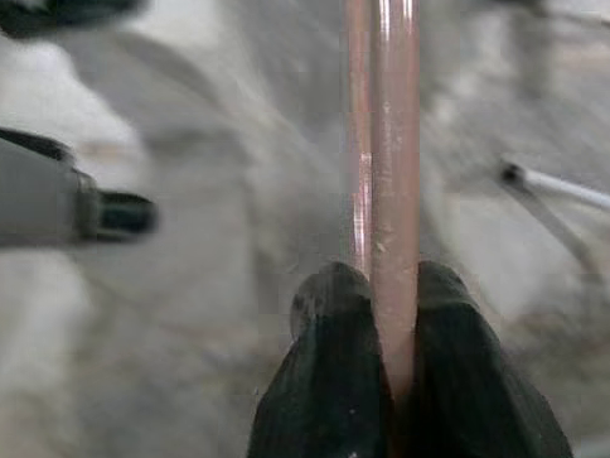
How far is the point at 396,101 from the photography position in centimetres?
6.5

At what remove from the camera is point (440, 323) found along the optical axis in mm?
65

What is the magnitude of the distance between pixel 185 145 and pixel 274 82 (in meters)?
0.155

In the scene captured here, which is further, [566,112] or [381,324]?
[566,112]

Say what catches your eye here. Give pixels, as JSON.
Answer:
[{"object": "hanger", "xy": [388, 140]}]

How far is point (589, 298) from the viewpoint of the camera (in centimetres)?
82.6

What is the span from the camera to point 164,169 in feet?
2.392

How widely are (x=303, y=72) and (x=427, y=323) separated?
2.383 feet

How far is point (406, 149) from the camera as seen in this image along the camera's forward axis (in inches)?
2.59

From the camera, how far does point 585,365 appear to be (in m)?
0.826

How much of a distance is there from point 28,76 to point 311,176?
0.393 m

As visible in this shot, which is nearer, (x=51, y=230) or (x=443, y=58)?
(x=51, y=230)

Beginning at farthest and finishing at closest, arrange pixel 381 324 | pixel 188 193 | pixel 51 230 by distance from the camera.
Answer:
pixel 188 193 > pixel 51 230 > pixel 381 324

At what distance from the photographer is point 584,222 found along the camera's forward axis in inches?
32.42

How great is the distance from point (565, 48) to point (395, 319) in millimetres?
921

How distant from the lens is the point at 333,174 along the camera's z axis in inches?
29.91

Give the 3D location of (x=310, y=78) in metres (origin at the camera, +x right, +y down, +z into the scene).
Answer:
(0.009, -0.218, 0.753)

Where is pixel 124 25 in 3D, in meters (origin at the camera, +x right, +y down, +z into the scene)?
(-0.242, -0.272, 0.713)
